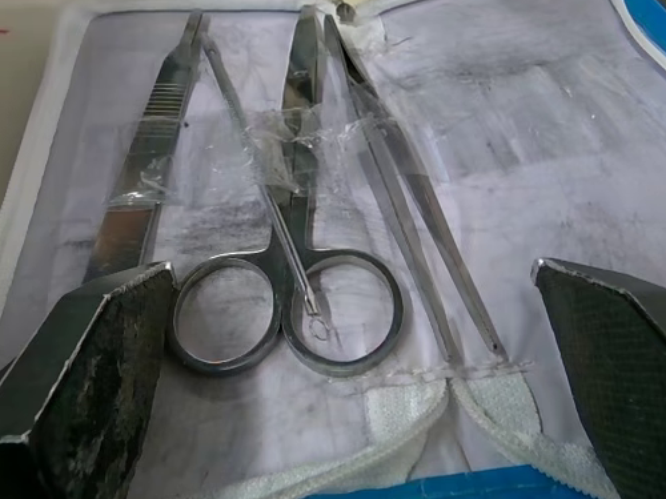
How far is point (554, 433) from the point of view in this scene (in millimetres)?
84

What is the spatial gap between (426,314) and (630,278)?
0.034 meters

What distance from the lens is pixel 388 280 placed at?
9.6 cm

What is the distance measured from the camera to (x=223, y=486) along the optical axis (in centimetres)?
7.8

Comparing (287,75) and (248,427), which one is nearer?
(248,427)

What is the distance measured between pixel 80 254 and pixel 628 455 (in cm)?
10.0

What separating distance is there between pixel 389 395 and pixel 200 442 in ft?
0.104

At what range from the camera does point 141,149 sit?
11.9 cm

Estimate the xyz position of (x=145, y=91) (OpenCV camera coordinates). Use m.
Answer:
(-0.049, -0.042, 0.135)

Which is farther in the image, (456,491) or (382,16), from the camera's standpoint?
(382,16)

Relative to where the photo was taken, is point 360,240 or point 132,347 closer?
point 132,347

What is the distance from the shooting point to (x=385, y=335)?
0.097 meters

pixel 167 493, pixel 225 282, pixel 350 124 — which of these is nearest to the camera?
pixel 167 493

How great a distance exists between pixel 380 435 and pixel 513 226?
0.054 meters

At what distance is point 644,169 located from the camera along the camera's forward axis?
0.389ft

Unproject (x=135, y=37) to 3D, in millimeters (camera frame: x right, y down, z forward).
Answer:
(-56, -60, 146)

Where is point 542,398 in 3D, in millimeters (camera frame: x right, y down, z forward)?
(35, 25, 89)

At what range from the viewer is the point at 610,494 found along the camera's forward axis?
77 mm

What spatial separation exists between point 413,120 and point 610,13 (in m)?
0.064

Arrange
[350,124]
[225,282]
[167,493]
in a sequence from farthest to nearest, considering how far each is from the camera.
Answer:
[350,124] → [225,282] → [167,493]

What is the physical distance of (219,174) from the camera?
0.380 ft

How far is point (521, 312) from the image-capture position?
100 millimetres

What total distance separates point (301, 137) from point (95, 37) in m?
0.067
